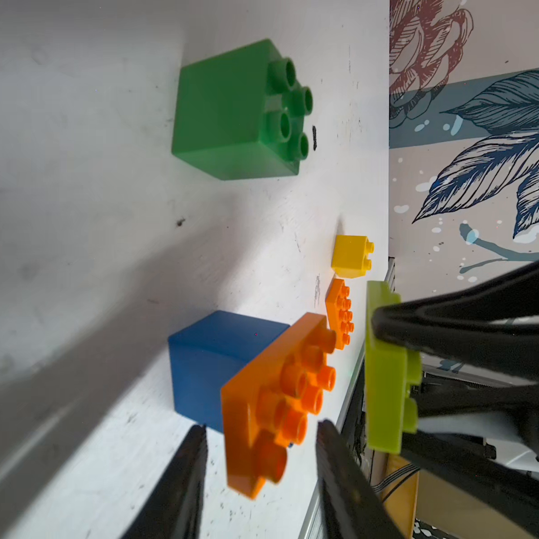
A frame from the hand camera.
<question>What is the two-direction offset between the gripper axis and the long orange brick located at (268, 401)?</question>
<answer>Right 2 mm, up 18 mm.</answer>
